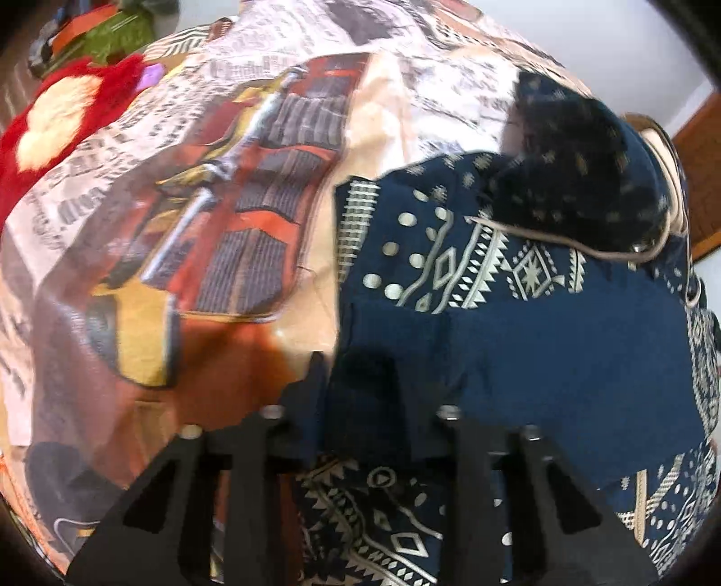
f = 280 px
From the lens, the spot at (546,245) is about 150 mm away.
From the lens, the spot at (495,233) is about 158 mm away.
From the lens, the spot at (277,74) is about 164 mm away.
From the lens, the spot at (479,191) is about 163 mm away.
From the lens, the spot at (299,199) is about 149 mm away.
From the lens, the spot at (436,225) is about 149 mm away.
